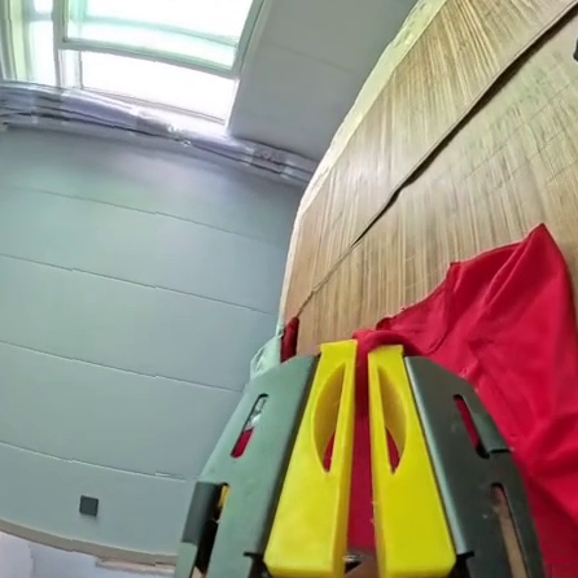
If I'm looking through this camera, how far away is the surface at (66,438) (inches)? The surface at (66,438) sits about 75.0 in away.
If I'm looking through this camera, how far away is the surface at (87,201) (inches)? The surface at (87,201) sits about 104.5 in away.
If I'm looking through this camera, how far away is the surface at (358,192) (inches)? The surface at (358,192) sits about 46.2 in away.
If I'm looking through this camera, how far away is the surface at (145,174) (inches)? The surface at (145,174) sits about 113.9 in away.
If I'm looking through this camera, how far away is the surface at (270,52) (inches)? The surface at (270,52) sits about 89.5 in away.
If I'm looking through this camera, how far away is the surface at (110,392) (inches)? The surface at (110,392) sits about 83.0 in away.
